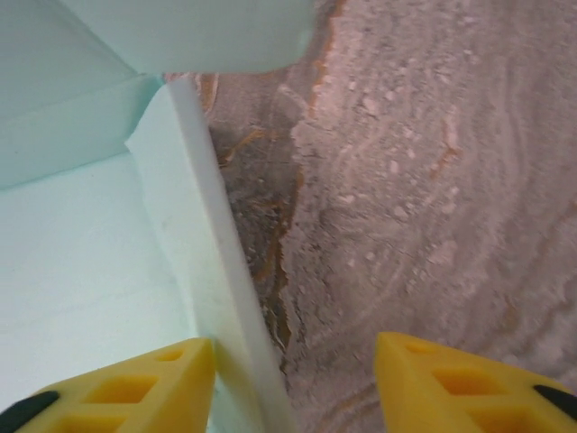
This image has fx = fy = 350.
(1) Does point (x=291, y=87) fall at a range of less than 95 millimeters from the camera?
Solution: No.
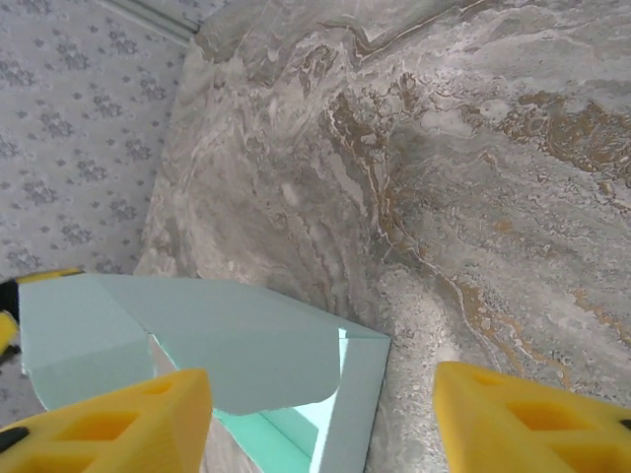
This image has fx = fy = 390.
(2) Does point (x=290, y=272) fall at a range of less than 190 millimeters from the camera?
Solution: No.
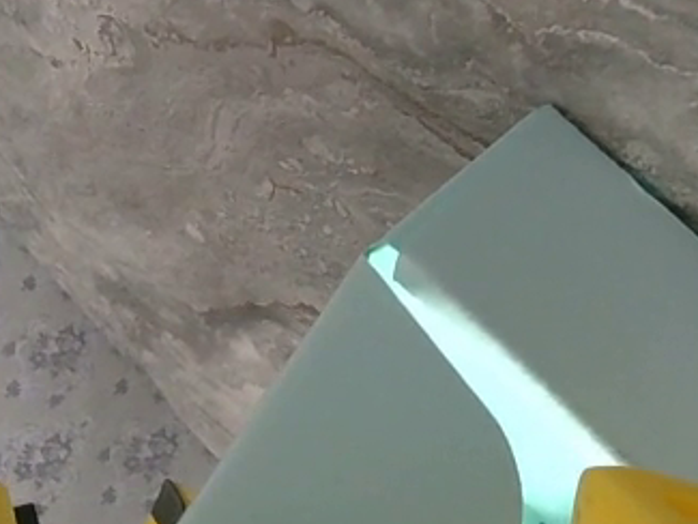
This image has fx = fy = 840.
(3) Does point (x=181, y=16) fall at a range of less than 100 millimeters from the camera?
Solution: No.
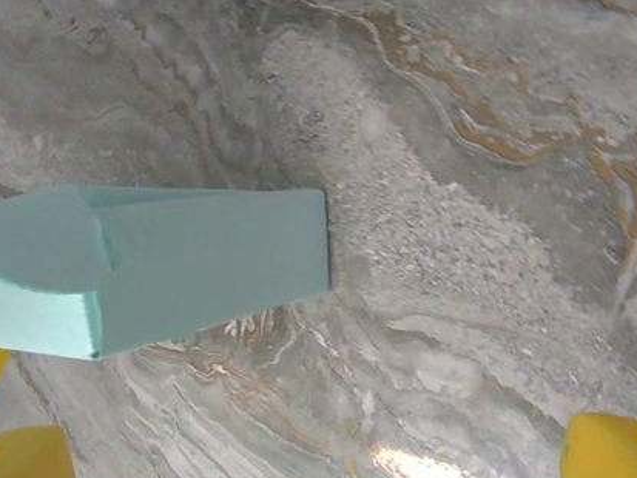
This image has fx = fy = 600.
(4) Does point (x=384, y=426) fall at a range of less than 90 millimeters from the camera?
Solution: No.
